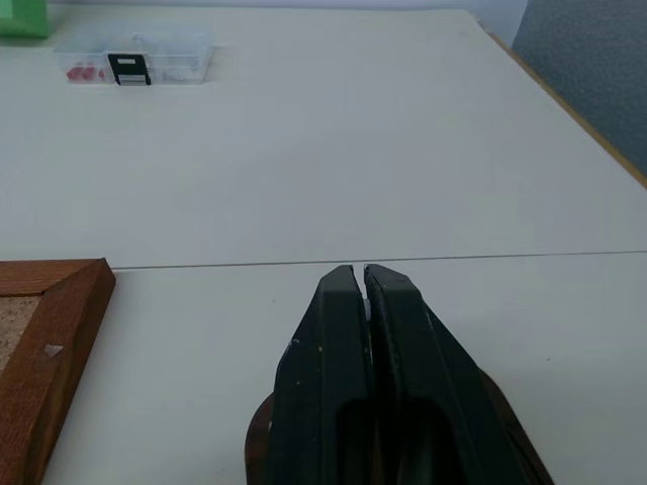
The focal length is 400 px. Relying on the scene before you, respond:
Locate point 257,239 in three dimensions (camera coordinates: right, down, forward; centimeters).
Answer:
(-3.1, 0.0, 20.5)

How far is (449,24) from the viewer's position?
1.559 feet

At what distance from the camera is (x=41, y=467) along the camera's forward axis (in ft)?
0.40

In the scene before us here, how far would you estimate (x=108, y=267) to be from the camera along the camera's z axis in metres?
0.18

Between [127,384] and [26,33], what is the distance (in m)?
0.39

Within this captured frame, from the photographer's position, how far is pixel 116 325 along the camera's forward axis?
163 millimetres

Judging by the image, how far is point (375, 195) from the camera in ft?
0.77

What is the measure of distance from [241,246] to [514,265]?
138 millimetres

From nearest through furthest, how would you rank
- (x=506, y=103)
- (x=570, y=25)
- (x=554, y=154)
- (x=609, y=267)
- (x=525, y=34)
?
(x=609, y=267), (x=554, y=154), (x=506, y=103), (x=570, y=25), (x=525, y=34)

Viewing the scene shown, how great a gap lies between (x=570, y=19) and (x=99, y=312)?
23.52 inches

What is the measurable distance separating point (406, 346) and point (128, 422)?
114 mm

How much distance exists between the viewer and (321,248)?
8.00 inches

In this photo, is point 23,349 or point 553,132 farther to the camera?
point 553,132

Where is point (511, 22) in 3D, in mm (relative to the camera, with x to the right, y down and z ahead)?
(262, -296, 536)

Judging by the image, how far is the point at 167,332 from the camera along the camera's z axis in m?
0.16

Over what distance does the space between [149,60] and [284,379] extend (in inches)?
13.04

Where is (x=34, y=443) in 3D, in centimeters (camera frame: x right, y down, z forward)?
(-8.9, 6.4, 12.3)

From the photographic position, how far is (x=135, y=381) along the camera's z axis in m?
0.15

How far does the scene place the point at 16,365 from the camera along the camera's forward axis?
13.8 cm

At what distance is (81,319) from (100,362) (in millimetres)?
18

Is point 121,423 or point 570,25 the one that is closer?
point 121,423

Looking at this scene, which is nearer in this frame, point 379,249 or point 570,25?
point 379,249

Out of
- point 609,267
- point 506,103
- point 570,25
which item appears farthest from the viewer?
point 570,25
